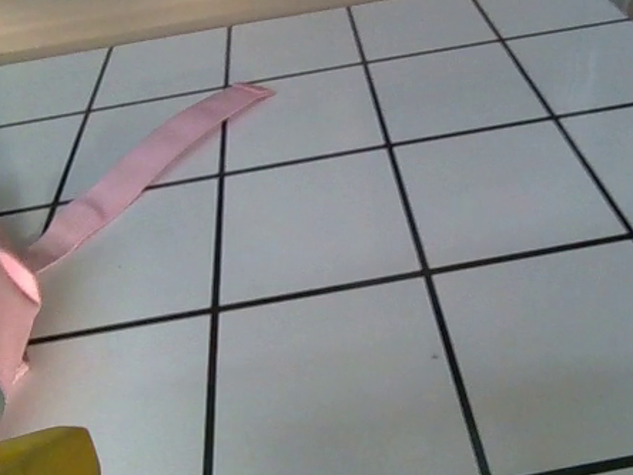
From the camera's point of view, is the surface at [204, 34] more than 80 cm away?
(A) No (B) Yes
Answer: A
